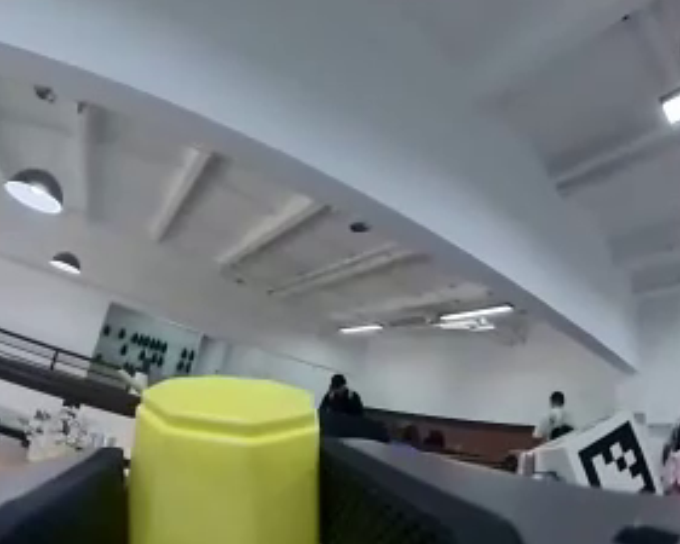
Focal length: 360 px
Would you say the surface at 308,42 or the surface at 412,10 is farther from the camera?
surface at 412,10
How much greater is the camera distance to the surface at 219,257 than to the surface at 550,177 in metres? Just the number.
3.28
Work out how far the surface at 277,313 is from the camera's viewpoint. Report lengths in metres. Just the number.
7.99
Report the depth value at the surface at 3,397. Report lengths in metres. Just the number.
4.36
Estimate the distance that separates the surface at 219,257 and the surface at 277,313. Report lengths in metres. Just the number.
1.95
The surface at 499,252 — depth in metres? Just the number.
2.55
